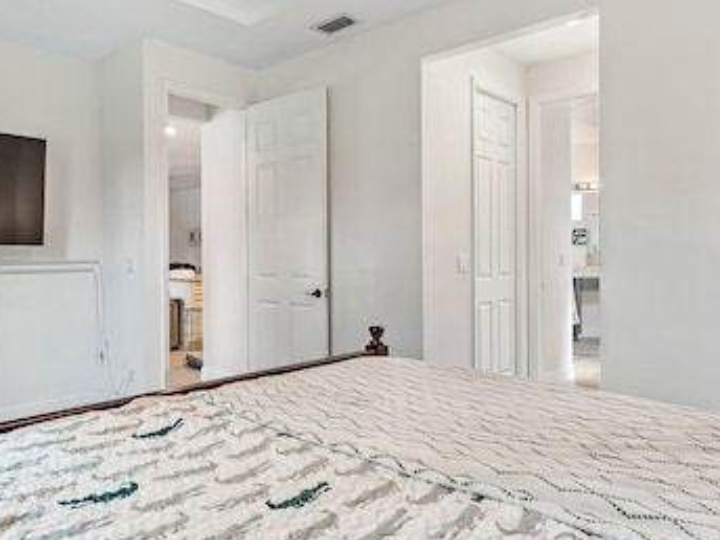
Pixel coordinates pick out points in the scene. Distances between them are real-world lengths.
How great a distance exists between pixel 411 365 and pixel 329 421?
0.83 metres

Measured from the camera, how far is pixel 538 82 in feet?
14.9

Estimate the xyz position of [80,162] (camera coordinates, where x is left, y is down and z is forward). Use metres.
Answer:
(2.04, -0.79, 3.82)

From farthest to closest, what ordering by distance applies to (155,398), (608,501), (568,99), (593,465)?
(568,99) > (155,398) > (593,465) > (608,501)

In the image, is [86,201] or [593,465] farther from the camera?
[86,201]

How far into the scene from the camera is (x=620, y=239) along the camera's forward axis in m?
2.82

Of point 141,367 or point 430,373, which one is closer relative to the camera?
point 430,373

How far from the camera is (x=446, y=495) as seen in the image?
1.13 metres

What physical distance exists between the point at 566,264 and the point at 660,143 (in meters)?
2.36

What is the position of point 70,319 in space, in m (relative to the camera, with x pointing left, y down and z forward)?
(2.07, 0.35, 3.77)

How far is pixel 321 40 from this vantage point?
377 cm

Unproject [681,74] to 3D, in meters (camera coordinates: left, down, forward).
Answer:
(-1.34, -0.85, 2.65)

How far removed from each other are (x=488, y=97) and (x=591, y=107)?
216cm

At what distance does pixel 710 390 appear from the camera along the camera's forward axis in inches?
104

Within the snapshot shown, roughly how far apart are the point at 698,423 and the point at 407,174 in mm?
2192

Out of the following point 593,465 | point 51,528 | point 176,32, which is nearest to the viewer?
point 51,528

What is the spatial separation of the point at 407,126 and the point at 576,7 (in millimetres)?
1056

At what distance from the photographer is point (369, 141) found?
368 centimetres

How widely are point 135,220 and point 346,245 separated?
1.43m

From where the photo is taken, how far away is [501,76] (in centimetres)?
425

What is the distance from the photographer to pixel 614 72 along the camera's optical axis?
9.23 feet

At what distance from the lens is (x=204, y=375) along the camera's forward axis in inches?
185
